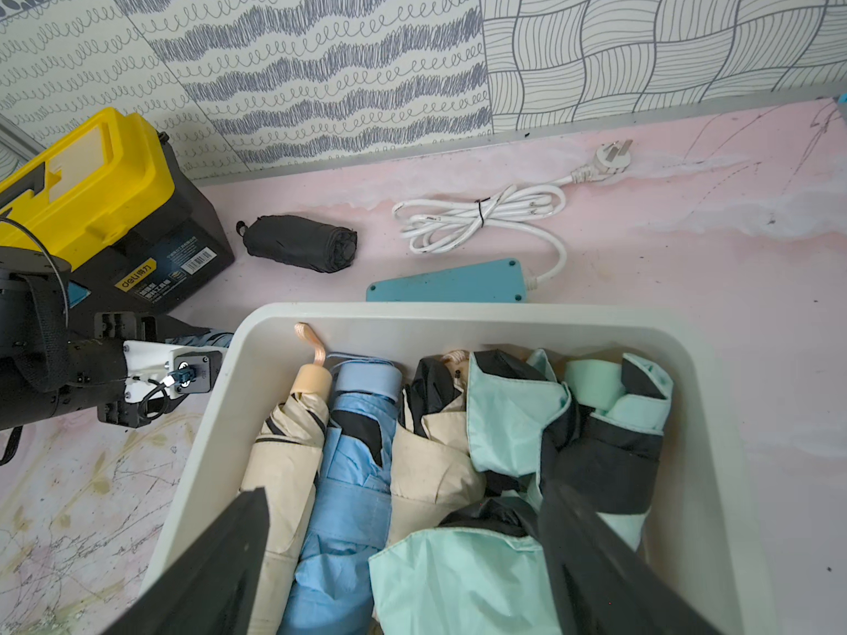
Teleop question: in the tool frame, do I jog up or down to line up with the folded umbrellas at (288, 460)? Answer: down
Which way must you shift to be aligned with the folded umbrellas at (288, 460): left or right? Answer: left
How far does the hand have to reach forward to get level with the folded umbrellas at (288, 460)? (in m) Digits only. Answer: 0.108
